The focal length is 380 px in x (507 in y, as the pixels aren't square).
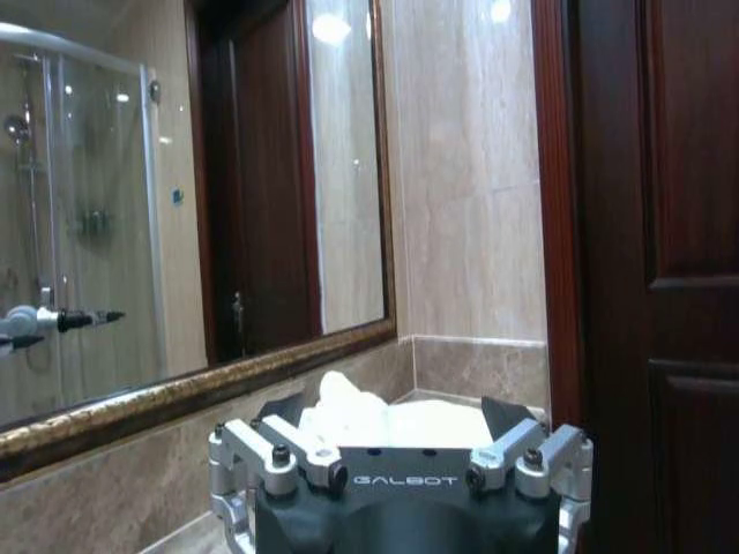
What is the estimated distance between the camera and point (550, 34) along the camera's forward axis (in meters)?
0.852

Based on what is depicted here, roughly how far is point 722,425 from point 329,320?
1.029m

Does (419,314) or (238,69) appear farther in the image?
(238,69)

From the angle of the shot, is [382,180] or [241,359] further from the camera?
[382,180]

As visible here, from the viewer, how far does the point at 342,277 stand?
1271 millimetres

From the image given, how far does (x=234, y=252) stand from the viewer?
1.727m

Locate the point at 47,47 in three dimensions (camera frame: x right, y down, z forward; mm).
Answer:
(-1449, -772, 1674)

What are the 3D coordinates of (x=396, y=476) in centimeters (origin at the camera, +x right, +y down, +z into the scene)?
(0.8, 4.9, 12.4)

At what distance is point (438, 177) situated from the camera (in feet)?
3.491

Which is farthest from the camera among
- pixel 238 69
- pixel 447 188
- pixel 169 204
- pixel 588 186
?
pixel 169 204

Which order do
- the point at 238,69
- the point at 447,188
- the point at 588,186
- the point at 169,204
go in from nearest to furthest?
the point at 588,186, the point at 447,188, the point at 238,69, the point at 169,204

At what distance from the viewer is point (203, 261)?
168.8cm

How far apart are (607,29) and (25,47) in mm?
2206

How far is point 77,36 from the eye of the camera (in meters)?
1.756

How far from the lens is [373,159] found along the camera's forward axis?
47.29 inches

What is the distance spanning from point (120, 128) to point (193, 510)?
6.217ft

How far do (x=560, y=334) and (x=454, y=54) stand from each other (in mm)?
619

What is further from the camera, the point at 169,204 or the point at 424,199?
the point at 169,204

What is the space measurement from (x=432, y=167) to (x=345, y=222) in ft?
1.093

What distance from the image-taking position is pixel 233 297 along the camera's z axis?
1.753 m

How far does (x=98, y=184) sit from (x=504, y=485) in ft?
7.479

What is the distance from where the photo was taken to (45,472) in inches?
17.78

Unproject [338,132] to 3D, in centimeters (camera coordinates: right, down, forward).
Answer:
(-11.8, -37.4, 127.5)
